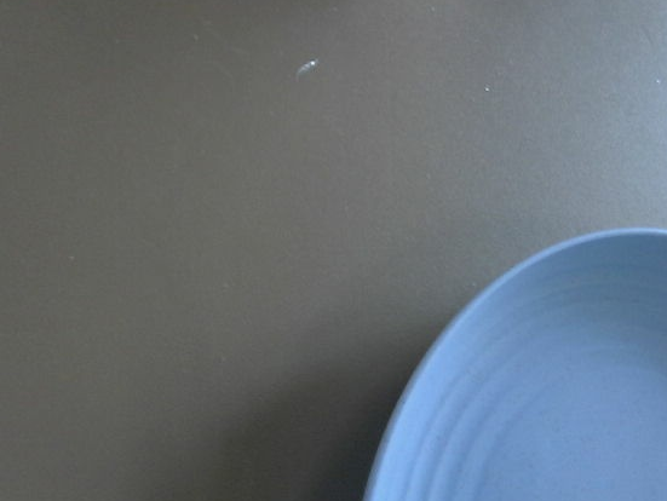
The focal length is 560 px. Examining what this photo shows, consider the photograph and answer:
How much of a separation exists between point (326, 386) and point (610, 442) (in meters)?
0.095

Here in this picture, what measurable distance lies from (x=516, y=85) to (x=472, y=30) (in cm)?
2.8

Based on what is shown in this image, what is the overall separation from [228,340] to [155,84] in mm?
87

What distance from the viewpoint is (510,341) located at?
0.175m

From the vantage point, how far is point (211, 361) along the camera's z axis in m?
0.168

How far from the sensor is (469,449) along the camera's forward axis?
0.547 ft

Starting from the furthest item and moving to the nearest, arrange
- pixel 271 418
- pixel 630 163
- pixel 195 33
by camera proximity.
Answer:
pixel 630 163, pixel 195 33, pixel 271 418

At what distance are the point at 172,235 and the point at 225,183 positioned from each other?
24 mm

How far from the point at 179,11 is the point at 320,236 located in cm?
9.1

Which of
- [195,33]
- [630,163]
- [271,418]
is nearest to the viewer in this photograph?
[271,418]

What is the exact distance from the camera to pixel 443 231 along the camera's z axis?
0.197m

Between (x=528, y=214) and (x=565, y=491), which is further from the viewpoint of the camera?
(x=528, y=214)

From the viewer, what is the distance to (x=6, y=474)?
148 mm

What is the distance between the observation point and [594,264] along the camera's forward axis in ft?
0.591

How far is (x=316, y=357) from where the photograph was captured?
0.576 feet

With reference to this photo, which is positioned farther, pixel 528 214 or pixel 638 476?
pixel 528 214

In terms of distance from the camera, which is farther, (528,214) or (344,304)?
(528,214)

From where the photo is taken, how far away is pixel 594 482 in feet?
0.581

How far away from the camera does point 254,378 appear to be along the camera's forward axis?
0.170 m

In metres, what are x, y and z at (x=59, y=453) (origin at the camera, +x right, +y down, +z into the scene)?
(-0.073, 0.054, 0.153)

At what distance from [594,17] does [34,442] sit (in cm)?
26.2

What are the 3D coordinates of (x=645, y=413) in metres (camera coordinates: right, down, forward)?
(0.105, 0.055, 0.187)

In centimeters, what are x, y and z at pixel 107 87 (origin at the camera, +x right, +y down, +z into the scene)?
(-7.2, -5.2, 18.0)
